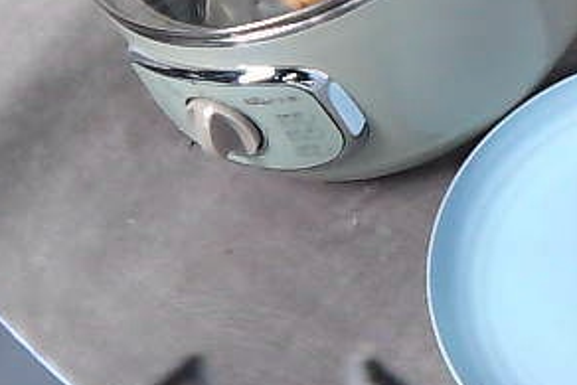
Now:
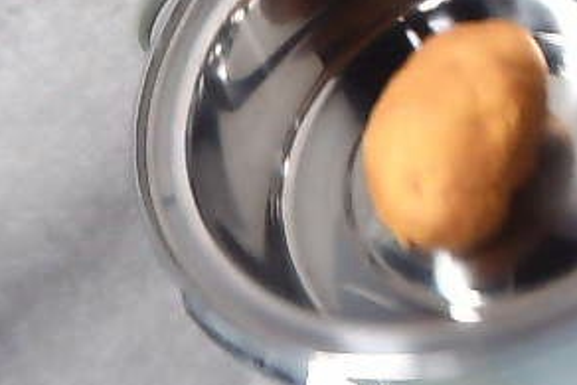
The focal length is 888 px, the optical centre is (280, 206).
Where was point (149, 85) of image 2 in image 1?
out of view
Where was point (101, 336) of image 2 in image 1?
[55, 180]
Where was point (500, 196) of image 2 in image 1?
out of view
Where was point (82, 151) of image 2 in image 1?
[23, 49]
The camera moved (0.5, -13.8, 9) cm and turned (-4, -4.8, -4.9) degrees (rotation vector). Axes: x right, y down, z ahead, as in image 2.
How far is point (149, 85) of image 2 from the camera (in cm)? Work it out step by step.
Same point in image 1: out of view, so can't triangulate
Depth by eye ≈ 36.2 cm
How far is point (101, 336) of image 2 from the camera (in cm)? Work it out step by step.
Same point in image 1: (55, 180)
Lens distortion: small
With the camera's turn undone = (55, 180) rotated by (4, 4.8, 4.9) degrees = (137, 103)
Disparity in y = 103 - 336 = -233 px
Pixels from centre = 103 - 206 = -103 px
Depth = (focal length · move down - pixels from centre · move ahead) / disparity = (888 · (-13.8) - (-103) · 9) / (-233) = (-12254.4 - (-927)) / (-233) = -11327.4 / (-233) = 48.6 cm
